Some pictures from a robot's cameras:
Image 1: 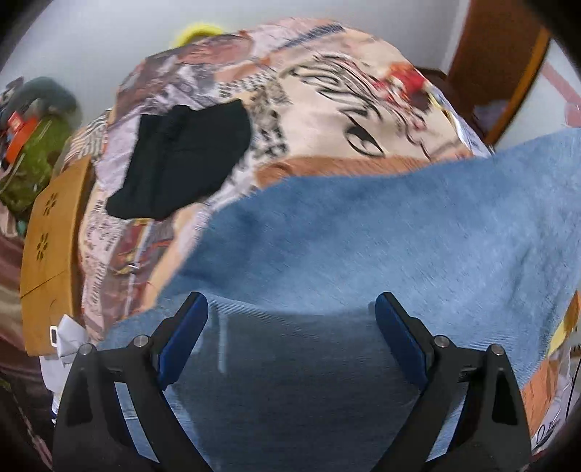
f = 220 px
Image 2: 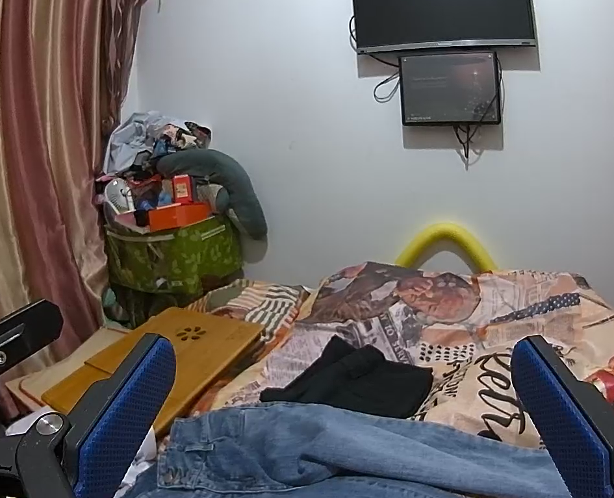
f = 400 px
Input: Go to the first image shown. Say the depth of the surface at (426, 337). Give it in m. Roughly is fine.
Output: 0.07 metres.
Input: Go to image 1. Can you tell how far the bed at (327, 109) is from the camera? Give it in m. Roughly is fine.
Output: 0.25 metres, roughly.
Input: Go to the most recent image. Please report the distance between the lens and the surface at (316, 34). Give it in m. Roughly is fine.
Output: Its depth is about 1.62 metres.
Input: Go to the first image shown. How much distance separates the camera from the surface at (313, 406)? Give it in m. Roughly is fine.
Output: The surface at (313, 406) sits about 0.09 metres away.
